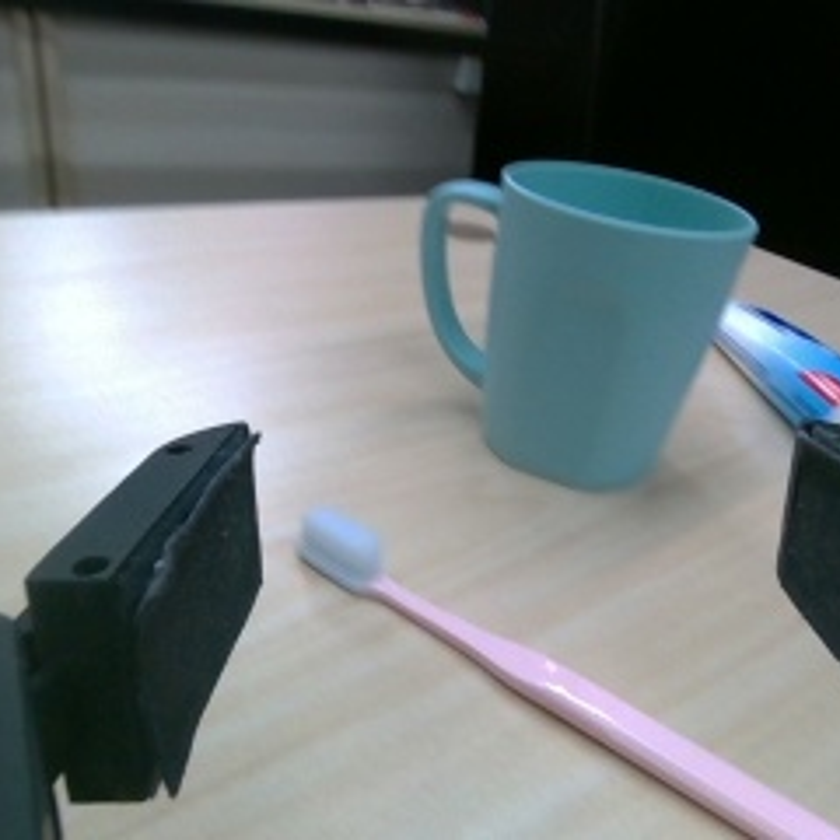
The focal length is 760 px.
range to the toothpaste tube	34.1 centimetres
required jaw opening for the cup	11.2 centimetres
camera range to the cup	22.7 centimetres
